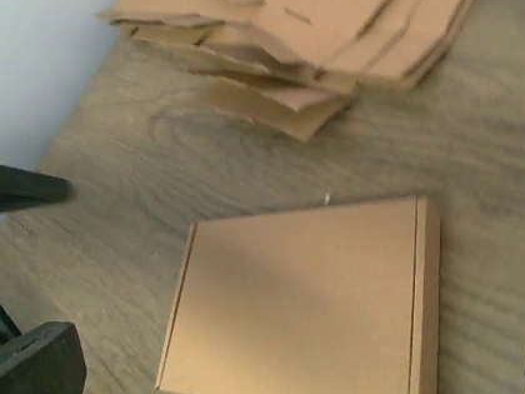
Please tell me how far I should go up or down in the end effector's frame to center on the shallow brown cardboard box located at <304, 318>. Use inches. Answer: down 5.7
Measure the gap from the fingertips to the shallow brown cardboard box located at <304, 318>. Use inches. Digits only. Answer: 8.8
